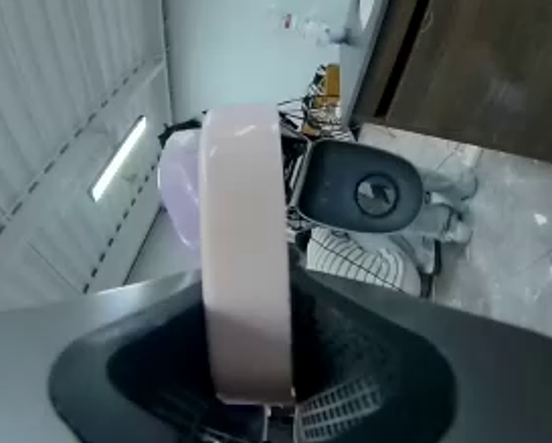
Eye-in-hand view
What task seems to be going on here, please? Handling a pale, smooth object with the gripper
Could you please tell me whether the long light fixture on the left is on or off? The light fixture appears to be on, as it is glowing white.
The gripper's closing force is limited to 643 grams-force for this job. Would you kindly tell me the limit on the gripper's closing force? 643 grams-force
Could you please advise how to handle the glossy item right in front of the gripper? Grip it gently but firmly and move it slowly, since its smooth surface could slip.
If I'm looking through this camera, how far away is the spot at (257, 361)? 9.3 cm
